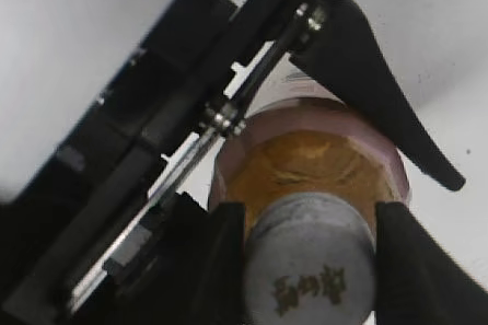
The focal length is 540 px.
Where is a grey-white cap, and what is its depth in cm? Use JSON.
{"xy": [311, 257], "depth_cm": 10.4}
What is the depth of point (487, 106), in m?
0.319
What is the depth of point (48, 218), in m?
0.155
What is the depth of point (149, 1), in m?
0.076
